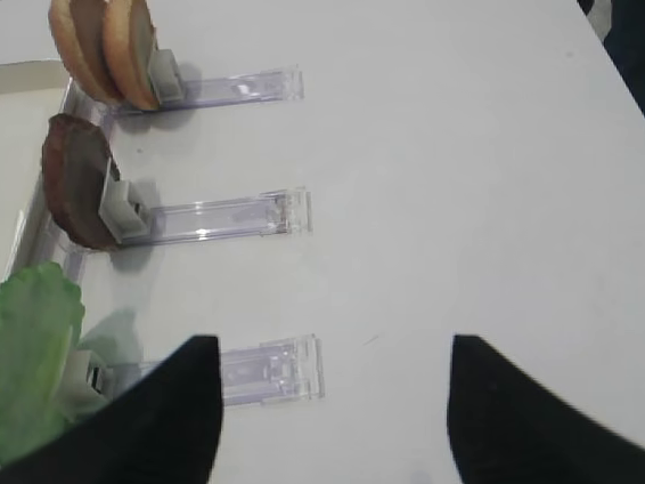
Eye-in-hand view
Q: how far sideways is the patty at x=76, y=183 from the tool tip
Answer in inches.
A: left by 6.3
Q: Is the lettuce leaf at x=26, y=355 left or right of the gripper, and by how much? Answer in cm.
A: left by 15.3
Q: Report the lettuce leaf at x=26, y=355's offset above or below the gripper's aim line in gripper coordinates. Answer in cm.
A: down by 8.1
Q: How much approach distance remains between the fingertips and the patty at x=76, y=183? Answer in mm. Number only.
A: 237
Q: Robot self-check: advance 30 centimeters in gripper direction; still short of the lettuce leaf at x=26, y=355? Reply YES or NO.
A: NO.
